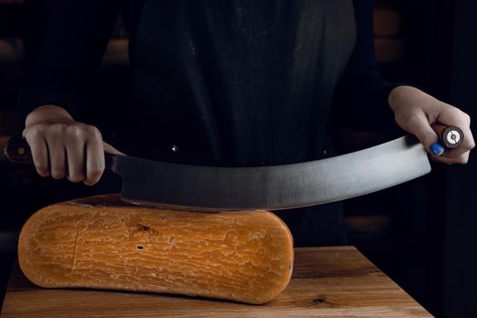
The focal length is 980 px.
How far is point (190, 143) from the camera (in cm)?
141.4
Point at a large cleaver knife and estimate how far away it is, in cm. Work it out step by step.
Pixel: (265, 178)
Edge pixels: (11, 160), (462, 138)
Size in pixels = sqrt((462 - 11)**2 + (160 - 138)**2) = 452 px
Actual size ~ 50.5 cm
Distance = focal length * actual size / size in pixels = 980 * 50.5 / 452 = 109.5 cm
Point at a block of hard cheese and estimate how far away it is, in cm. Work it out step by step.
Pixel: (157, 249)
Edge pixels: (18, 243), (291, 260)
Size in pixels = sqrt((291 - 18)**2 + (260 - 243)**2) = 274 px
Actual size ~ 33.0 cm
Distance = focal length * actual size / size in pixels = 980 * 33.0 / 274 = 118.0 cm
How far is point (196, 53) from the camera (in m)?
1.405
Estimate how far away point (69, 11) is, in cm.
136.5
